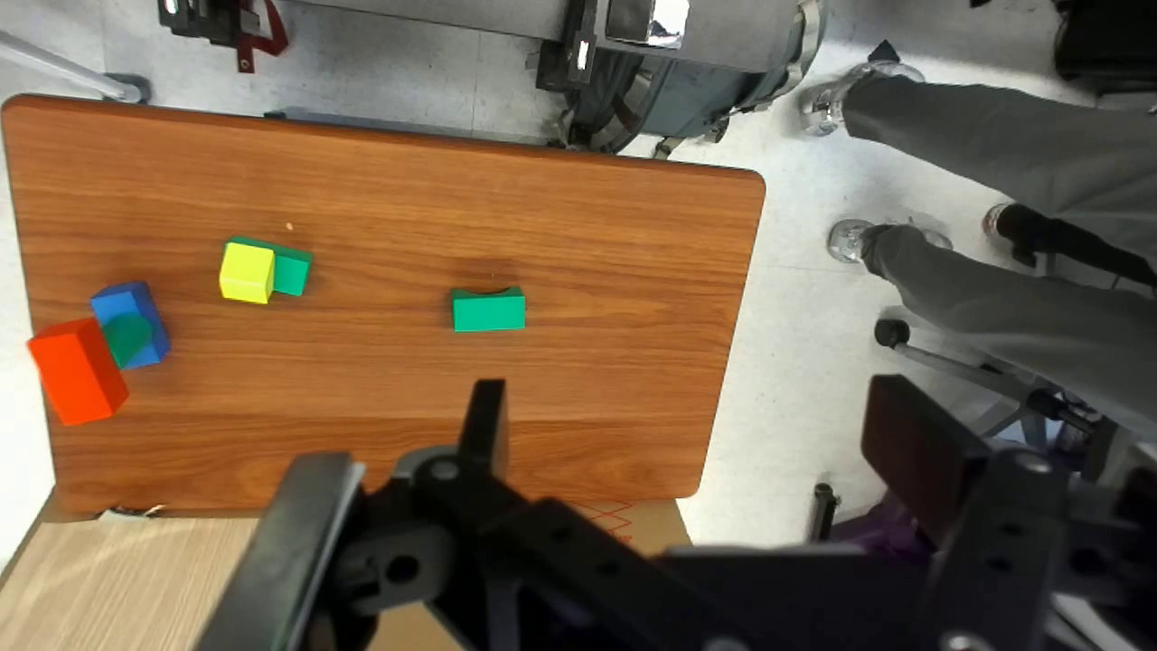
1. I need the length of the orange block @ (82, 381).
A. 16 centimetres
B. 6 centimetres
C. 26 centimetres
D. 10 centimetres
B
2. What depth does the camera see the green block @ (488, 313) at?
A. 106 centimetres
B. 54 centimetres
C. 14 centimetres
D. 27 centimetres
B
